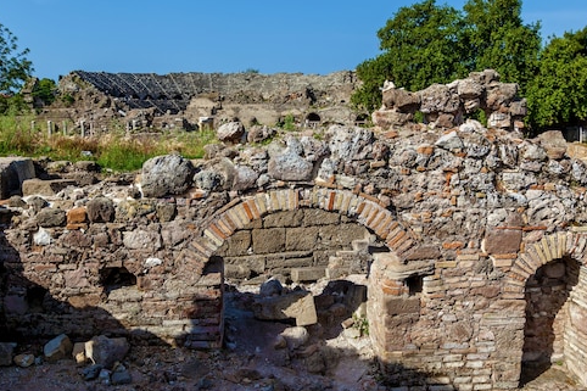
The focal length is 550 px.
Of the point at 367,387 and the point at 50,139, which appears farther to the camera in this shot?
the point at 50,139

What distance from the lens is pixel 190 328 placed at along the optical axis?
6.22 metres

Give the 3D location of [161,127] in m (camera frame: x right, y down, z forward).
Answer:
(-4.54, -2.35, 18.55)

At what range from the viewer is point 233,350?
663cm

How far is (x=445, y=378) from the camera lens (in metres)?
6.70

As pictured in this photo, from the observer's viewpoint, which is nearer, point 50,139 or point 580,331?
point 580,331

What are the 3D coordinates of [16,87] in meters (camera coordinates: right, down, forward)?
(-10.05, -3.93, 19.37)

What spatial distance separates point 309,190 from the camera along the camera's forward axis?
609cm

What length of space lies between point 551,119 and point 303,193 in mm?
25684

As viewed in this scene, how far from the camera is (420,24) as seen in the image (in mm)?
29713

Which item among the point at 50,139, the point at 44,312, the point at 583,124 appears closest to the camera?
the point at 44,312

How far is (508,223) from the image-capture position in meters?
6.35

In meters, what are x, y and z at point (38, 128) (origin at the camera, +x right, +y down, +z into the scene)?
(-5.09, -1.34, 10.69)

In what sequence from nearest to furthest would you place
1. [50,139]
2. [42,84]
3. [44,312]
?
[44,312] → [50,139] → [42,84]

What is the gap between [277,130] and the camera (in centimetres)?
705

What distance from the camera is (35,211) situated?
19.4 feet

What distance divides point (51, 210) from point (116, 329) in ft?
5.01

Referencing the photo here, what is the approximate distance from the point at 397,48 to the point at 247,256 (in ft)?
71.9

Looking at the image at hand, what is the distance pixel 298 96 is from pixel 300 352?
25528 mm

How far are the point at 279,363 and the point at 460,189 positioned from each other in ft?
9.73

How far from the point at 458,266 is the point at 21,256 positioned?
4938 millimetres

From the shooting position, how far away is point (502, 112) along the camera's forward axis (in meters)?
7.99

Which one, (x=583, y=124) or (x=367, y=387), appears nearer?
(x=367, y=387)
